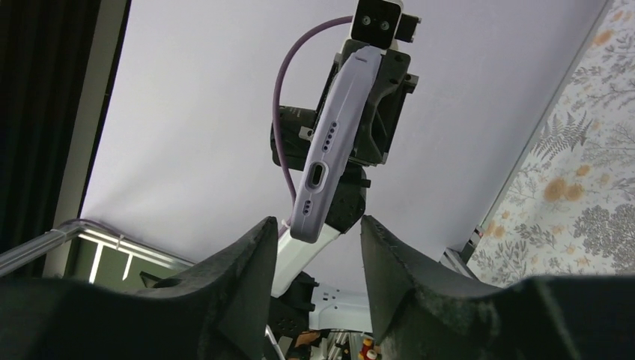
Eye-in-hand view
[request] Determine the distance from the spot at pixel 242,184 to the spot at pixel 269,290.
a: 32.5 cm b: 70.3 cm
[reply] b
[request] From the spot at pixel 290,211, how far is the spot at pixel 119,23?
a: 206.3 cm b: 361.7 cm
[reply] a
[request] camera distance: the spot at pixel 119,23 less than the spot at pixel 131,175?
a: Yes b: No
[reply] b
